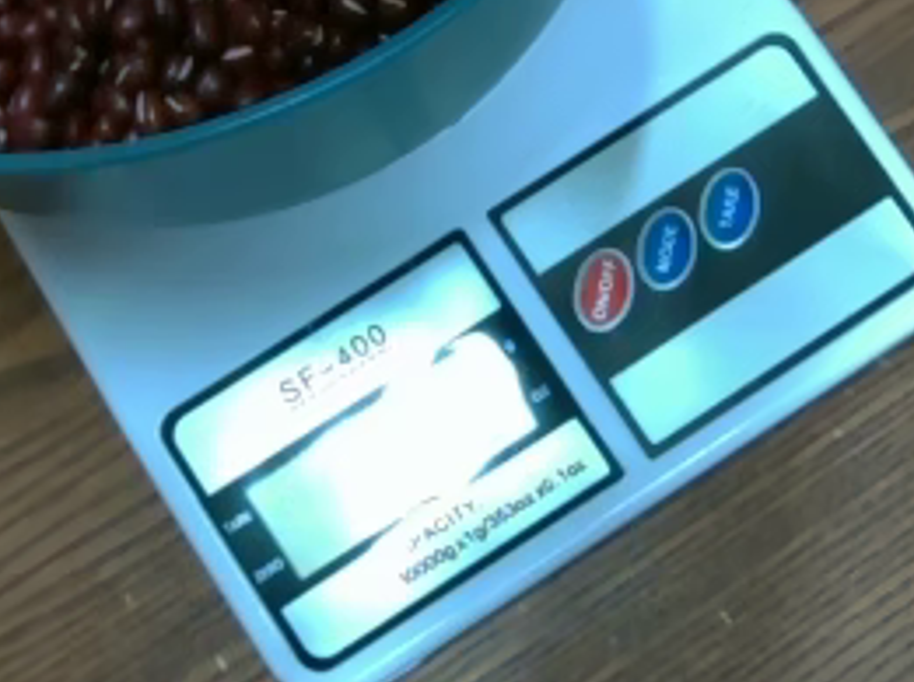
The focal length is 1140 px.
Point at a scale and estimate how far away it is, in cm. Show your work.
Position in the image: (428, 368)
Opposite edges: (151, 478), (828, 55)
Size in the image = √((828 − 151)² + (478 − 55)²) = 798 px
True size ≈ 15.1 cm
Depth = focal length × true size ÷ size in the image = 1140 × 15.1 ÷ 798 = 21.6 cm
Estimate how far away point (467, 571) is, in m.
0.207
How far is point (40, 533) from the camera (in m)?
0.229
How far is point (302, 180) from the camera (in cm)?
16.3
